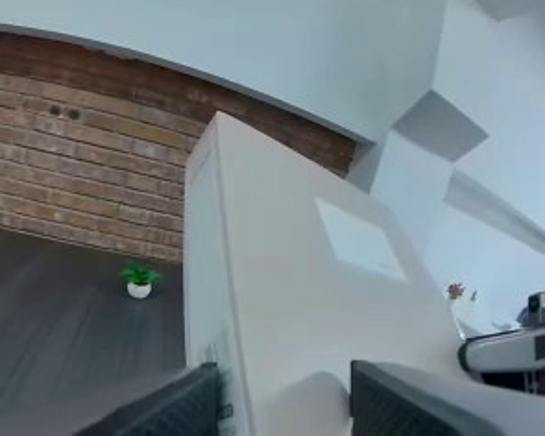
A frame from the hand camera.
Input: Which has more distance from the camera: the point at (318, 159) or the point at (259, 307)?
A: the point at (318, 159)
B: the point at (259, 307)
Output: A
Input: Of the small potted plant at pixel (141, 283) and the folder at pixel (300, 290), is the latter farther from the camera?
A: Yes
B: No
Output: B
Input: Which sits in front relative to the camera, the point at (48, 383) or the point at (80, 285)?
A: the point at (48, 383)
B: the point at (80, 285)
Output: A
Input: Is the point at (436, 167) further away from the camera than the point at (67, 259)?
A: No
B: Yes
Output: B
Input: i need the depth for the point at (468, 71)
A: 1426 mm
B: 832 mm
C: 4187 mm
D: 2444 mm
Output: B
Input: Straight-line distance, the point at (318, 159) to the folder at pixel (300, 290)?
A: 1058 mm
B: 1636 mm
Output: A
